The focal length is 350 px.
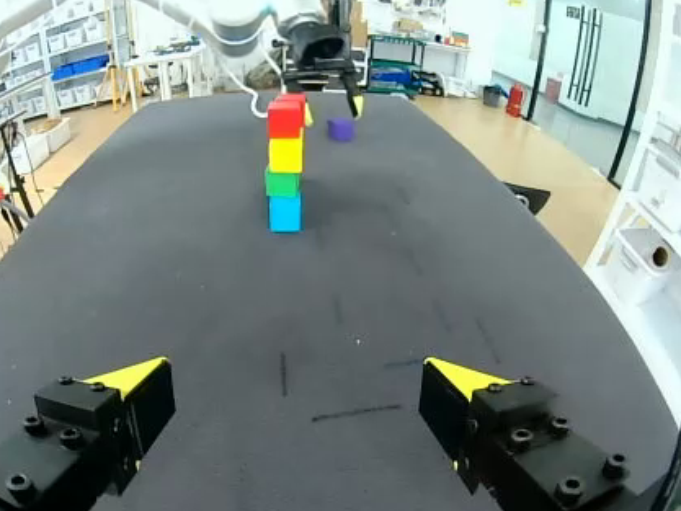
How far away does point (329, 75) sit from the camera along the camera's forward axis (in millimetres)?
542

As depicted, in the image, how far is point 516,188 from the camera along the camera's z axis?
0.906 meters

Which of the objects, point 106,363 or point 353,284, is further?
point 353,284

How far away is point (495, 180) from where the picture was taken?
490 millimetres

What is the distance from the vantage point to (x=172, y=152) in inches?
19.12

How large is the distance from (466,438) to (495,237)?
33.8cm

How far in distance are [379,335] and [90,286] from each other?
0.260 m

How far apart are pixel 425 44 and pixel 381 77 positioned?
82.0 cm

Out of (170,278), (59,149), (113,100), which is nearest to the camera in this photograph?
(170,278)

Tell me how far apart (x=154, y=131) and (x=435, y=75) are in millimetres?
4626

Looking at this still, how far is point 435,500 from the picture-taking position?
15.9cm

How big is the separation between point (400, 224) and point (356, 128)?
0.309 metres

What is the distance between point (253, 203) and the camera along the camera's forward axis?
0.385m

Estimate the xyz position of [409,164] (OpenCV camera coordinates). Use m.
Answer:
(0.105, -0.137, 0.503)

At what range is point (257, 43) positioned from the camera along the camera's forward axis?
0.542 m

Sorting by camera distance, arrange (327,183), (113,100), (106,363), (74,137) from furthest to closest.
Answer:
(113,100), (74,137), (327,183), (106,363)

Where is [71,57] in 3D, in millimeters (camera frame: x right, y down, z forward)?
(-3570, -2668, 3001)

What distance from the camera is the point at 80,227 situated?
0.320 metres

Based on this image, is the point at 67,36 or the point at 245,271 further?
the point at 67,36

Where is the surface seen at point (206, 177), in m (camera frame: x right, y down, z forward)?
(-0.177, -0.104, 0.426)

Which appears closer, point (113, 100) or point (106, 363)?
point (106, 363)

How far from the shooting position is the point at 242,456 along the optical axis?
0.172 metres

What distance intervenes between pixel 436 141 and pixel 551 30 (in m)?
4.543
